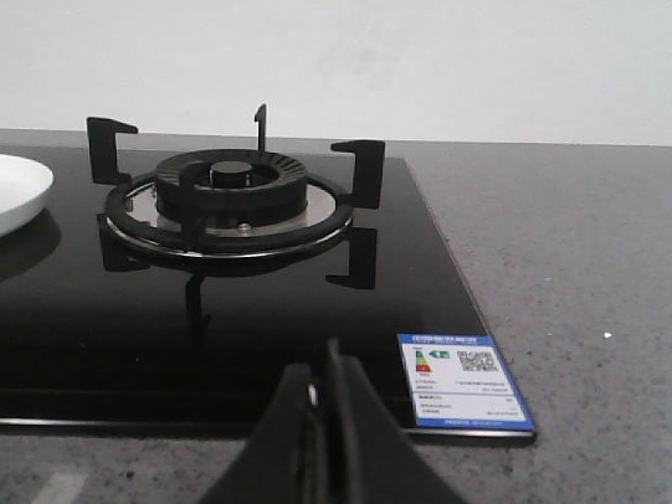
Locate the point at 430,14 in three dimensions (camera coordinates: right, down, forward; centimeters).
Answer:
(10.1, -25.4, 65.8)

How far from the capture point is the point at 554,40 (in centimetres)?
67.5

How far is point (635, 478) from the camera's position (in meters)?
0.235

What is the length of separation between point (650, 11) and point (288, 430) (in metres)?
0.729

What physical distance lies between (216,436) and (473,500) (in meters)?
0.098

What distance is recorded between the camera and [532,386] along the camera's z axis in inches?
11.16

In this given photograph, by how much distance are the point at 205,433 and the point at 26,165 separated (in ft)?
1.075

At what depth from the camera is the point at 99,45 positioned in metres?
0.657

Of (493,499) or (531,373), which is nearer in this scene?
(493,499)

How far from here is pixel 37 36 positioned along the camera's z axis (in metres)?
0.650

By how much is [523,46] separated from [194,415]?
0.582m

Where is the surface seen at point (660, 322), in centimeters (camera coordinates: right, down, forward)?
(17.7, 3.8, 34.6)

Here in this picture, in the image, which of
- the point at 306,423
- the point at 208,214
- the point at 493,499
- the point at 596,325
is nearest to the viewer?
the point at 306,423

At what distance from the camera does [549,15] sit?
2.178 feet

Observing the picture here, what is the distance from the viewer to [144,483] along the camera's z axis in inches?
8.49

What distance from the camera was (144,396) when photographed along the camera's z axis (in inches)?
9.92

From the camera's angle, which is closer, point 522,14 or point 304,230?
point 304,230

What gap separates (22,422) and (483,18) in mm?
600

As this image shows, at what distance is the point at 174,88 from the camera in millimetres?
680

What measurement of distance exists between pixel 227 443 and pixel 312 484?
0.164 m

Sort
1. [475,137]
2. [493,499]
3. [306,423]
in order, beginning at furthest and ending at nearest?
[475,137], [493,499], [306,423]

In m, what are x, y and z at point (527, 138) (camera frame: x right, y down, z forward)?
(0.221, -0.132, 0.720)

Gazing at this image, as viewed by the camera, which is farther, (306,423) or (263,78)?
(263,78)
